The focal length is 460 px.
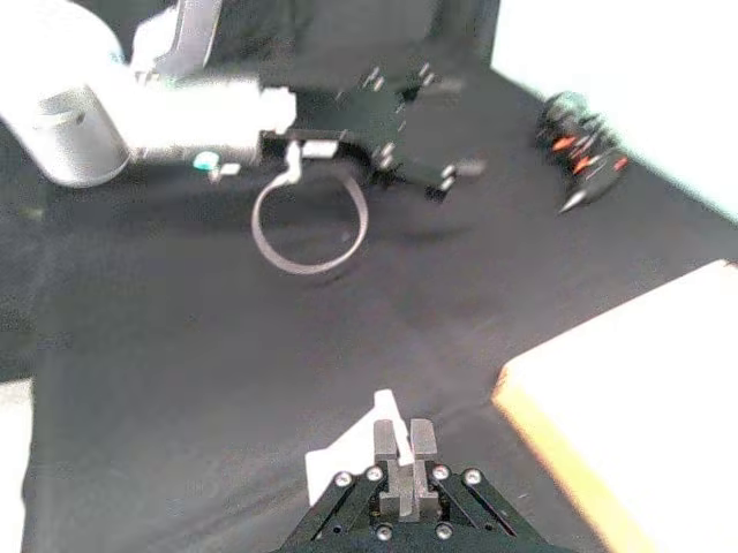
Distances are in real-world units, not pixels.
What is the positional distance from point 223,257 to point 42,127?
15.0 centimetres

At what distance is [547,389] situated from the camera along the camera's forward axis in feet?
0.967

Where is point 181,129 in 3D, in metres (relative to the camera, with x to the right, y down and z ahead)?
(-0.113, -0.090, 0.273)

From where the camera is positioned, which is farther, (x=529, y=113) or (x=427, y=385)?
(x=529, y=113)

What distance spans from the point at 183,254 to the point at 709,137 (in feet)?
2.519

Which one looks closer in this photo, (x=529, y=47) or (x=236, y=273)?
(x=236, y=273)

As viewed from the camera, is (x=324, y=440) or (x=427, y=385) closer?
(x=324, y=440)

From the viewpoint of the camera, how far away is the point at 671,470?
0.261 m

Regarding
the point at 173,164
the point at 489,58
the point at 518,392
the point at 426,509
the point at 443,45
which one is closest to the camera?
the point at 426,509

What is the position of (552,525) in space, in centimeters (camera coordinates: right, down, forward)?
(9.8, 13.2, 24.0)

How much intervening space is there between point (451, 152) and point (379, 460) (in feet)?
1.319

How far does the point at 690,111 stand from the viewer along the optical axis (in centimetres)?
70.0

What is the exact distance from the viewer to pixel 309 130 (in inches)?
11.22

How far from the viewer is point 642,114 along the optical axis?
77.1cm

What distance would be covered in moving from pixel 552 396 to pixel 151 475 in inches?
9.65

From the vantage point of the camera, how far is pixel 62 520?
9.20 inches

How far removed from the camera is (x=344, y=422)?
27.7 cm

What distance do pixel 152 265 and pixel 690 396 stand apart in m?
0.396

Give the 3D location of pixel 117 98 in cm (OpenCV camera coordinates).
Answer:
(-14.5, -10.4, 26.1)

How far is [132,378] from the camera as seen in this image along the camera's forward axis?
29.2cm

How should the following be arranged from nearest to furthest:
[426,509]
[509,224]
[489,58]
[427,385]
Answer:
[426,509] → [427,385] → [509,224] → [489,58]

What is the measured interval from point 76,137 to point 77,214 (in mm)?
163

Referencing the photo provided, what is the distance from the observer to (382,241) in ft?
1.286
